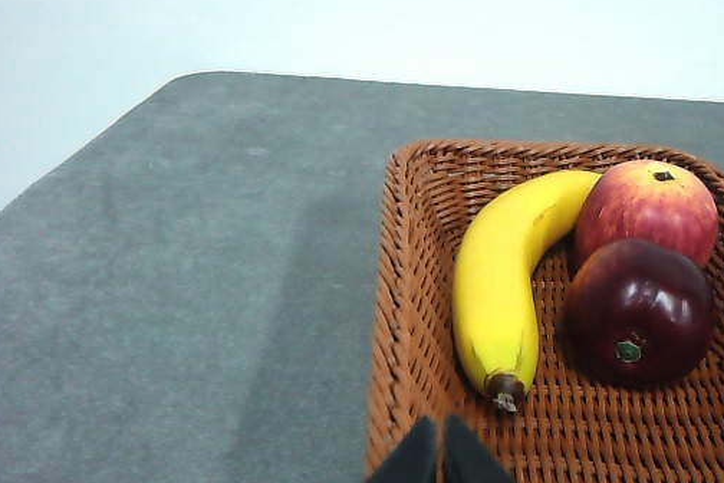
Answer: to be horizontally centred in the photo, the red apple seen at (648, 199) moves left.
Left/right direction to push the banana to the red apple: right.
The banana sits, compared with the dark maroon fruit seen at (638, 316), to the left in the photo.
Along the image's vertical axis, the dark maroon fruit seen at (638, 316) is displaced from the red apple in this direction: down.
